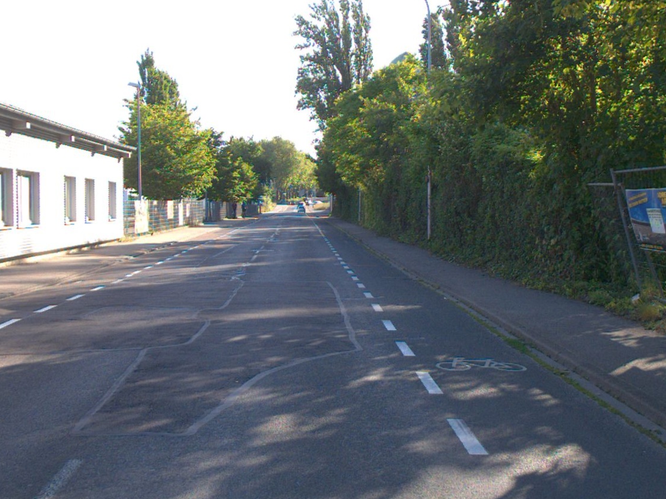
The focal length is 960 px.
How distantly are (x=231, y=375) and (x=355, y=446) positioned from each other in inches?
109

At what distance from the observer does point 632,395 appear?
26.3 ft

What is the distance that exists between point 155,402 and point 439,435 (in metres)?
2.36

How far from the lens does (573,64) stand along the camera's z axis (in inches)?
598

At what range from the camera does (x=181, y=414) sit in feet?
24.1

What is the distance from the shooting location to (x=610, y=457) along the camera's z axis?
6284 millimetres

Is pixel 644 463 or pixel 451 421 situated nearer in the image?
pixel 644 463

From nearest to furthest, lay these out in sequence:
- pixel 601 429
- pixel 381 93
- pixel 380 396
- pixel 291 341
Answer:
pixel 601 429 → pixel 380 396 → pixel 291 341 → pixel 381 93

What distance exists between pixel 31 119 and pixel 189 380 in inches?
697

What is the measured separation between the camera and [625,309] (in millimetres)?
13242

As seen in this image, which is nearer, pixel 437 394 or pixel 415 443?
pixel 415 443

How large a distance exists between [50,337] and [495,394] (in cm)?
580

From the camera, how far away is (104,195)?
3584 cm

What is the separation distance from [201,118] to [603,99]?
4823 cm

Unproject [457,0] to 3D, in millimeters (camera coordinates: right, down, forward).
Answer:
(1985, -3779, 15199)

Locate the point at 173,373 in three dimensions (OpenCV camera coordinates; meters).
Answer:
(-1.50, 1.11, 9.08)

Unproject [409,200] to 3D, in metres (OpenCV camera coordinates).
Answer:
(3.21, -1.98, 40.52)

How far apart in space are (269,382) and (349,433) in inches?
76.9

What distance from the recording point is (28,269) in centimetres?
2516

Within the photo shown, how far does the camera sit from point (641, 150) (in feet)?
49.7

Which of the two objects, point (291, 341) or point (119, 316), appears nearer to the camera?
point (291, 341)

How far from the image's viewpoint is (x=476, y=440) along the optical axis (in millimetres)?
6655

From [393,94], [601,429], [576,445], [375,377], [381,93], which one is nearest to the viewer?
[576,445]
